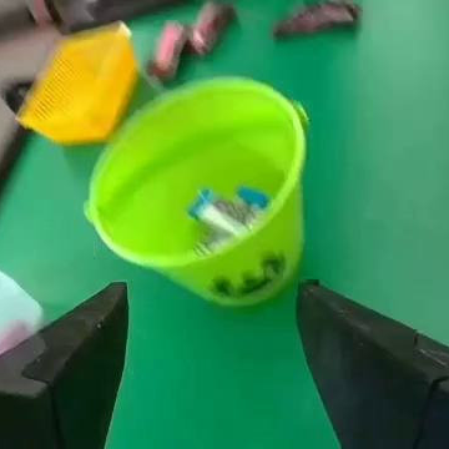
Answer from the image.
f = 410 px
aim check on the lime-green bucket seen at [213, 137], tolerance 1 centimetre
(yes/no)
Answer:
no
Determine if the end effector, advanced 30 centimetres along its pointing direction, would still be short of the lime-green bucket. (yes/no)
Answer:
no
